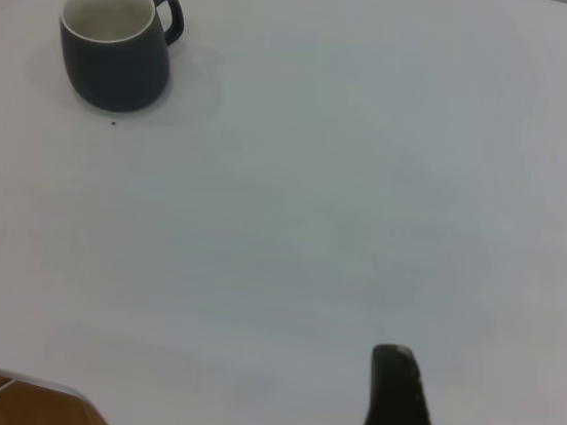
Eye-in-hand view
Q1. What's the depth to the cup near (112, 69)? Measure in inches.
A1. 21.7 inches.

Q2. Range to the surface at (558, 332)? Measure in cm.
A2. 50.3 centimeters.

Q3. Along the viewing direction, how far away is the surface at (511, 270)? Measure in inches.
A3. 20.9 inches.

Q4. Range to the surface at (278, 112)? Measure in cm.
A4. 60.9 centimeters.

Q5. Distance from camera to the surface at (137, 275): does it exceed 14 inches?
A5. Yes.

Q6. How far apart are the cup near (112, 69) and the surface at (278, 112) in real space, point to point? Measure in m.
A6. 0.158 meters.

